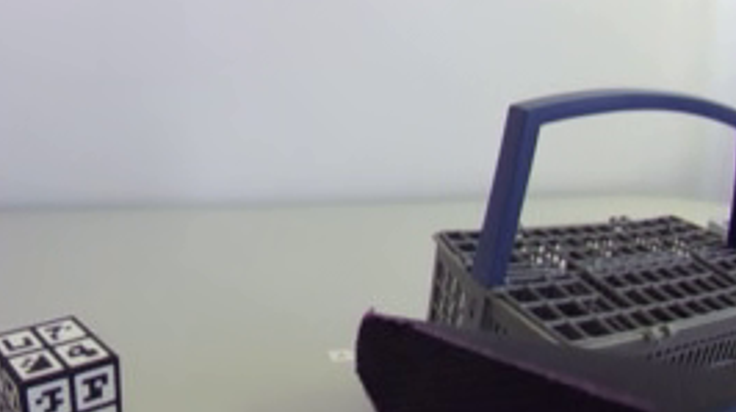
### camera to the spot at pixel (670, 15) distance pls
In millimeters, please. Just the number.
980

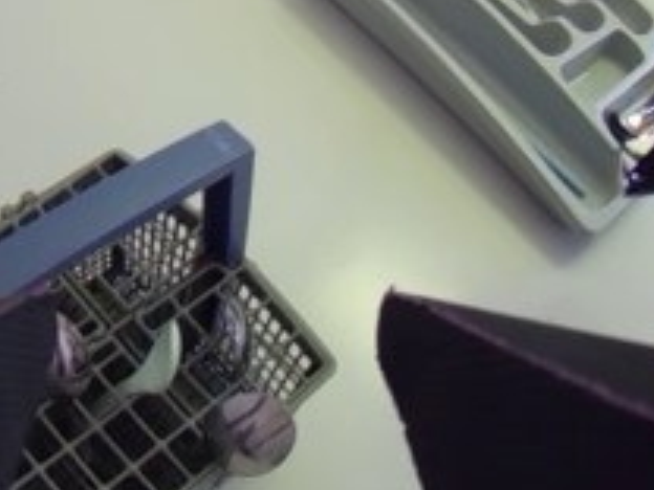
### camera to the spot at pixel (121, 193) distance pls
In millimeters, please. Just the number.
208

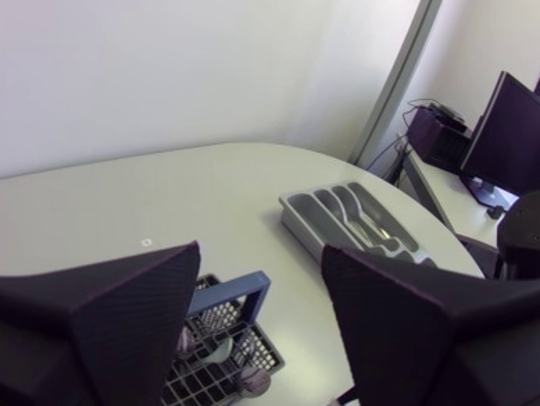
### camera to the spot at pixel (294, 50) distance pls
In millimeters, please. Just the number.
846

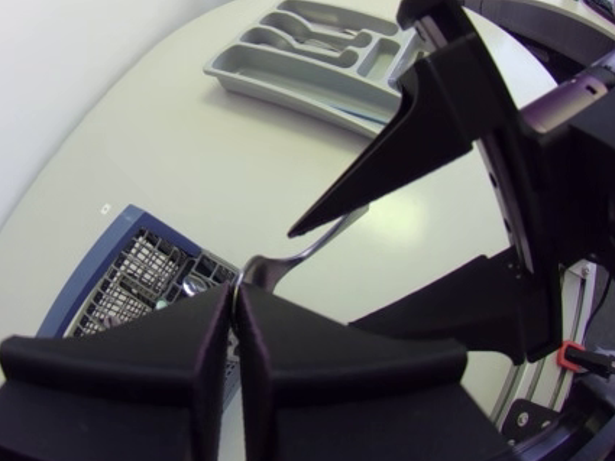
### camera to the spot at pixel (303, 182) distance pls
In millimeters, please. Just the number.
434

